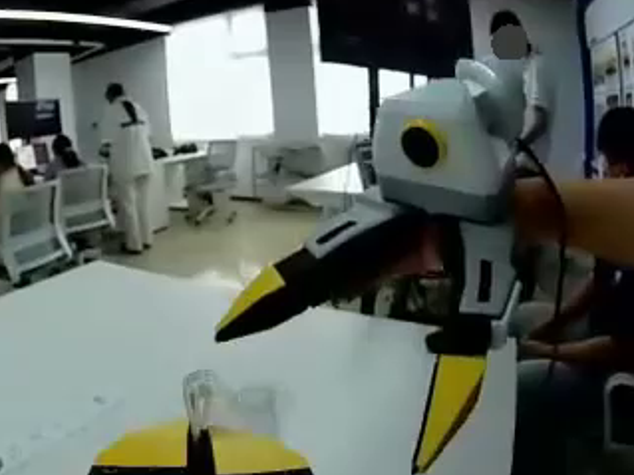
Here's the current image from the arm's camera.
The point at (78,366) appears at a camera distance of 0.65 metres.
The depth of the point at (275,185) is 5.21 metres.
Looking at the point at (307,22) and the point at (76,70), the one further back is the point at (76,70).
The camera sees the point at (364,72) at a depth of 4.78 metres.
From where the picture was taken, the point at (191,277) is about 3.17 metres away.
